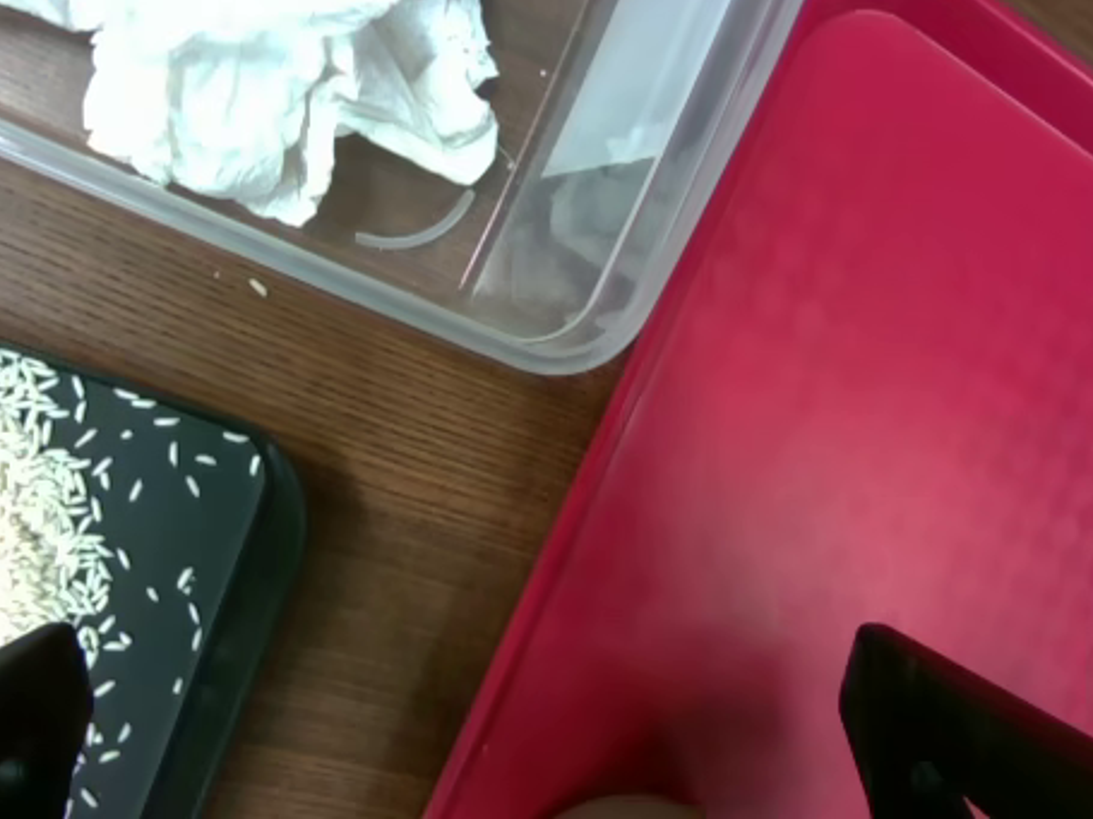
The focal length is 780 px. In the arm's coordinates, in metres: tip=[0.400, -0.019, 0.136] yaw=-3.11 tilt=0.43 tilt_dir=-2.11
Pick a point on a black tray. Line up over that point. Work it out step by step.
Black tray: at (227, 531)
Going straight down, the gripper lands at: (349, 454)
Error right in the image ≈ -0.036 m
Error up in the image ≈ -0.021 m
Image right, in the arm's axes = (cos(yaw), sin(yaw)) = (cos(-3.11), sin(-3.11)) = (-1.000, -0.032)
Image up, in the arm's axes = (-sin(yaw), cos(yaw)) = (0.032, -1.000)
Move = error right × image right + error up × image up = -0.036 × (-1.000, -0.032) + (-0.021) × (0.032, -1.000) = (0.035, 0.022) m
Target = tip + move = (0.400, -0.019) + (0.035, 0.022) = (0.435, 0.003) m
Distance to move = √(0.035² + 0.022²) = 0.041 m
Lined up to begin with (within 0.02 m)? 0.041 ≥ 0.02, so no
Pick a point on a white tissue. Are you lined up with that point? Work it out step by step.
White tissue: at (265, 51)
Going straight down, the gripper lands at: (349, 454)
Error right in the image ≈ -0.024 m
Error up in the image ≈ 0.102 m
Image right, in the arm's axes = (cos(yaw), sin(yaw)) = (cos(-3.11), sin(-3.11)) = (-1.000, -0.032)
Image up, in the arm's axes = (-sin(yaw), cos(yaw)) = (0.032, -1.000)
Move = error right × image right + error up × image up = -0.024 × (-1.000, -0.032) + 0.102 × (0.032, -1.000) = (0.027, -0.101) m
Target = tip + move = (0.400, -0.019) + (0.027, -0.101) = (0.427, -0.120) m
Distance to move = √(0.027² + (-0.101)²) = 0.105 m
Lined up (within 0.02 m)? 0.105 ≥ 0.02, so no
